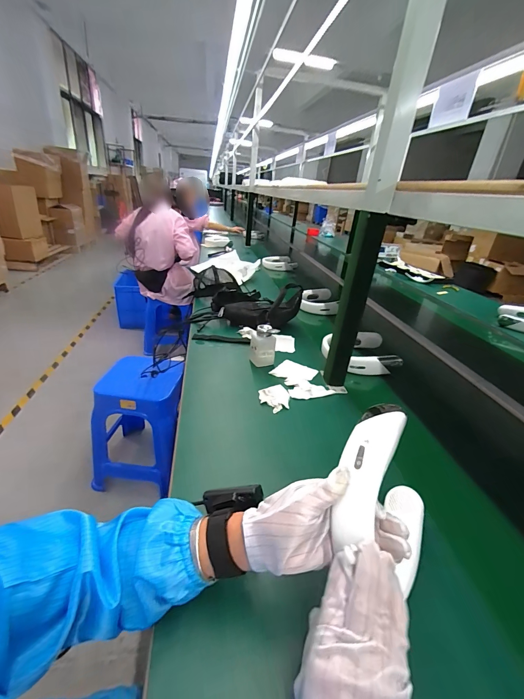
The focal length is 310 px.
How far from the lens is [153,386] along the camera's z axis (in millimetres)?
1123

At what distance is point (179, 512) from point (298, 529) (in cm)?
14.5

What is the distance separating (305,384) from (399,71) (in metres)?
0.602

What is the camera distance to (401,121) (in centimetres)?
51.8

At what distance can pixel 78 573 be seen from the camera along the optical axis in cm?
29.8

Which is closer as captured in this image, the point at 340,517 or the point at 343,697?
the point at 343,697

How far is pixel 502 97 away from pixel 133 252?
7.234 ft

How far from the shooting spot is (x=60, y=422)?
1.605m

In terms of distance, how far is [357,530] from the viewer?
287 mm

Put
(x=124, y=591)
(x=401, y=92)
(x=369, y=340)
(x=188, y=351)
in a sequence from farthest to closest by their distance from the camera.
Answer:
(x=369, y=340), (x=188, y=351), (x=401, y=92), (x=124, y=591)

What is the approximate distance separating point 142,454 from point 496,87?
8.159 ft

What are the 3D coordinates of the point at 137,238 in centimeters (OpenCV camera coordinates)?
(-82.1, -73.2, 202.2)

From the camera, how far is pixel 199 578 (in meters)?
0.312

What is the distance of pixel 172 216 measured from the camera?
6.193 feet

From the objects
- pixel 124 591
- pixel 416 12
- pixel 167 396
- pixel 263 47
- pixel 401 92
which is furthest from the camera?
pixel 263 47

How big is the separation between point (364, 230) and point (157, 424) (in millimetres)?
930

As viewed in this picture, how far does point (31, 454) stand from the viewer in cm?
146.5

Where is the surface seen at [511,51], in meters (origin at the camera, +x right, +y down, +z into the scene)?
(1.136, -1.358, 1.400)

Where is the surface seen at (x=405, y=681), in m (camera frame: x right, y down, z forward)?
(0.114, 0.263, 0.243)

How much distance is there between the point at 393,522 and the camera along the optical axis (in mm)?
294

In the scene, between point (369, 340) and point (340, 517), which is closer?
point (340, 517)

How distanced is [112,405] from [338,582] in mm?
1059
